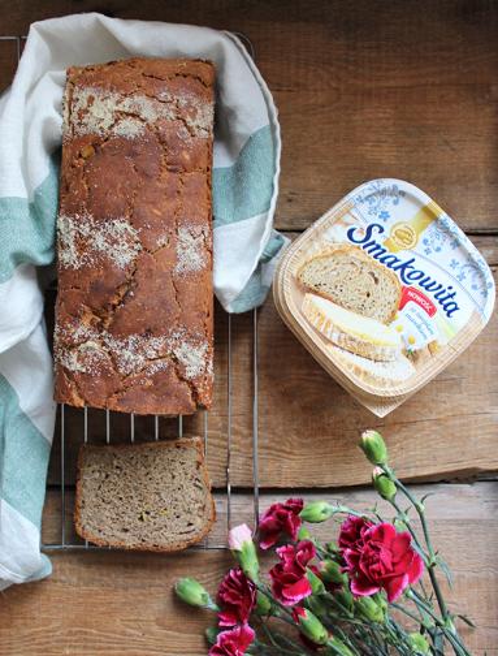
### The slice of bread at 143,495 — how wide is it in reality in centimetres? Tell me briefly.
Best guess: 10.0 cm.

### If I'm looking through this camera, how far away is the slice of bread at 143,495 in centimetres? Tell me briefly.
Looks like 105.2 cm.

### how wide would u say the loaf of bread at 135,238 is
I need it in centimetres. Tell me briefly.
Maybe 10.9 cm.

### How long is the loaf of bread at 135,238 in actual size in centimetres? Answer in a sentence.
That's around 24.9 cm.

